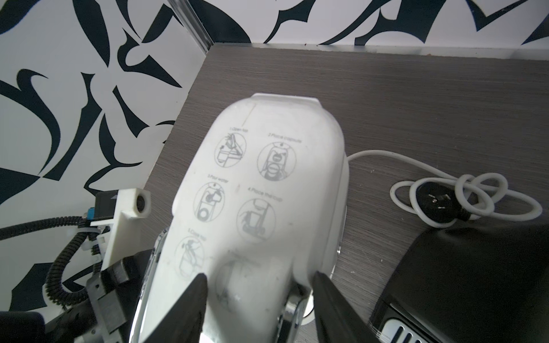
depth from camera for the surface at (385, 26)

35.1 cm

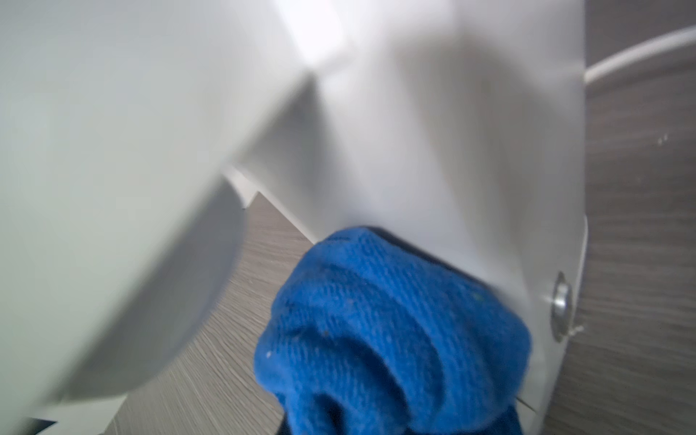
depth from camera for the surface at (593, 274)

12.2 cm

